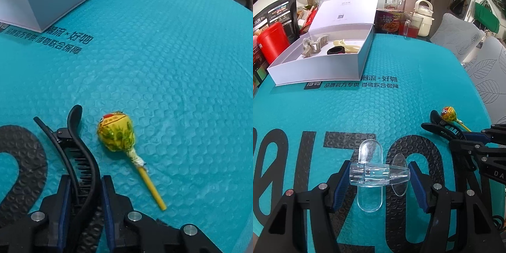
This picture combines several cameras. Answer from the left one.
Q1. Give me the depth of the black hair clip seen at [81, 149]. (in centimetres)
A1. 12.0

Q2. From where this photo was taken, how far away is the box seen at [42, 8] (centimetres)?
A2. 17.2

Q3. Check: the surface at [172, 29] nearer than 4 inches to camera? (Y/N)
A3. N

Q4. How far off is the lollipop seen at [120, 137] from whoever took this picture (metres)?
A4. 0.122

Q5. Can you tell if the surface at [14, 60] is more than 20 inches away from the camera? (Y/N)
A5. N

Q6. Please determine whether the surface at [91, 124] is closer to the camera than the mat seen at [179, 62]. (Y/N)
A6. Y

